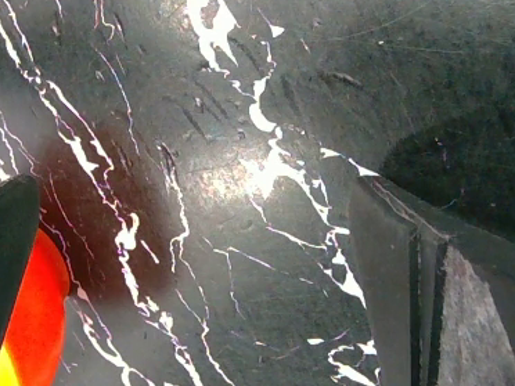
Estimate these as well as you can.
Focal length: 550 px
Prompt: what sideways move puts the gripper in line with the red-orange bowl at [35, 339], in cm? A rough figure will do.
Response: That's 7 cm to the left.

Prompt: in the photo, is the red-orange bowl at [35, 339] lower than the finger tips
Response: Yes.

